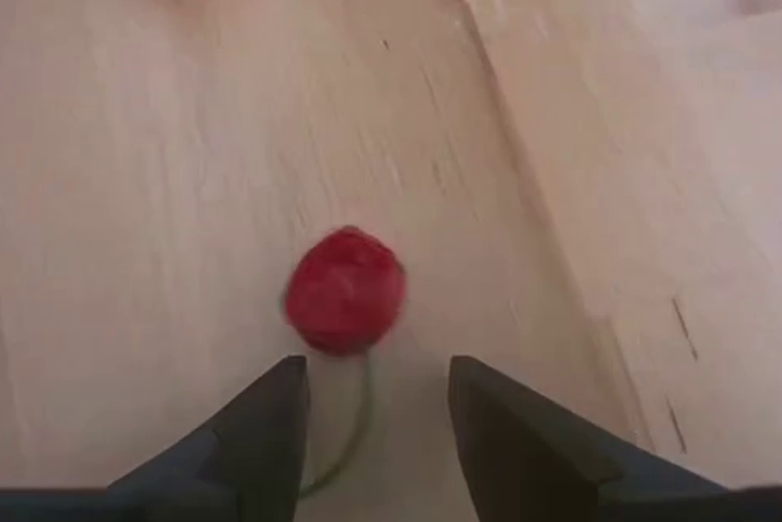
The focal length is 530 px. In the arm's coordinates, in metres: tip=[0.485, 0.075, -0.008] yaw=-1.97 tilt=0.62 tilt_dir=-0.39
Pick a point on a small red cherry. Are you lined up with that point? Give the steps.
Small red cherry: pixel (346, 291)
Going straight down, the gripper lands at: (384, 372)
Offset right in the picture: about -0.008 m
Offset up in the picture: about 0.014 m
Picture right, in the arm's axes = (cos(yaw), sin(yaw)) = (cos(-1.97), sin(-1.97)) = (-0.389, -0.921)
Picture up, in the arm's axes = (-sin(yaw), cos(yaw)) = (0.921, -0.389)
Move = offset right * picture right + offset up * picture up = -0.008 * (-0.389, -0.921) + 0.014 * (0.921, -0.389) = (0.016, 0.002) m
Goal = tip + move = (0.485, 0.075) + (0.016, 0.002) = (0.501, 0.077) m
Distance to move = sqrt(0.016^2 + 0.002^2) = 0.016 m
Lined up (within 0.02 m)? 0.016 < 0.02, so yes
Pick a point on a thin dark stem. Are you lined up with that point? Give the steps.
Thin dark stem: pixel (356, 429)
Going straight down, the gripper lands at: (384, 372)
Offset right in the picture: about -0.006 m
Offset up in the picture: about -0.011 m
Picture right, in the arm's axes = (cos(yaw), sin(yaw)) = (cos(-1.97), sin(-1.97)) = (-0.389, -0.921)
Picture up, in the arm's axes = (-sin(yaw), cos(yaw)) = (0.921, -0.389)
Move = offset right * picture right + offset up * picture up = -0.006 * (-0.389, -0.921) + (-0.011) * (0.921, -0.389) = (-0.008, 0.010) m
Goal = tip + move = (0.485, 0.075) + (-0.008, 0.010) = (0.477, 0.085) m
Distance to move = sqrt((-0.008)^2 + 0.010^2) = 0.013 m
Lined up (within 0.02 m)? 0.013 < 0.02, so yes
